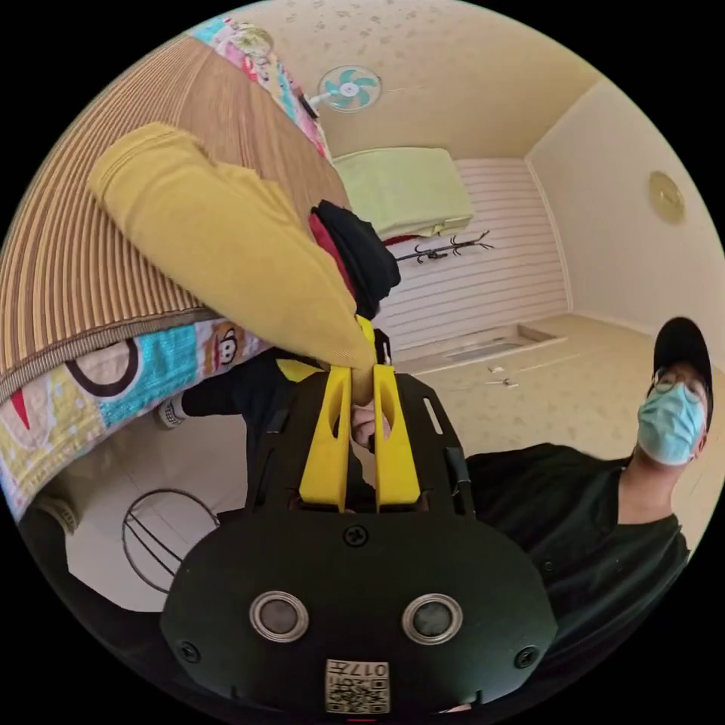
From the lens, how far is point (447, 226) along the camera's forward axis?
6.728 feet

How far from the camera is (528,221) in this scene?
1.95m

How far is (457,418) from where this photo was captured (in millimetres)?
1163

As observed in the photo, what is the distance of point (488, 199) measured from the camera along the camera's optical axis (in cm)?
195.5

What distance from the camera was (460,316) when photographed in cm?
262.3

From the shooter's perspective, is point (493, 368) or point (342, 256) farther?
point (493, 368)

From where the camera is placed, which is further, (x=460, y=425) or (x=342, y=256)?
(x=460, y=425)

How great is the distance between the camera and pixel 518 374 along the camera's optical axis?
1.34m

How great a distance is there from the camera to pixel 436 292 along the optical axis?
2.54m

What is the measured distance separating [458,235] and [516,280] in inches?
39.11

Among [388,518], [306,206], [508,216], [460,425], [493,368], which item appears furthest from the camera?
[508,216]

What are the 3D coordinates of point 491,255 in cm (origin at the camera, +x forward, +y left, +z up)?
(222.9, -162.5, 146.2)

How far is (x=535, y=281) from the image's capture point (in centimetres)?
223.9

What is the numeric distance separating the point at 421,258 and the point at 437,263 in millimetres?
210

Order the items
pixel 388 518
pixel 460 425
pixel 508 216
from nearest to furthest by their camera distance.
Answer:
pixel 388 518, pixel 460 425, pixel 508 216

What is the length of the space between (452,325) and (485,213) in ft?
5.23

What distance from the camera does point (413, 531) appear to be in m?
0.05

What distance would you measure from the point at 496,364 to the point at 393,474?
190.5 cm

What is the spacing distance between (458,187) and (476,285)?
123.7cm

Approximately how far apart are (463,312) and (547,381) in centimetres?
169.3

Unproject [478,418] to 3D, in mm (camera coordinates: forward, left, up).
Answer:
(1095, -645, -279)

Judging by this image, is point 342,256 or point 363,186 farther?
point 363,186

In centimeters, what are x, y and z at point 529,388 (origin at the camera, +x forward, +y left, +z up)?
(114.3, -106.8, -12.4)
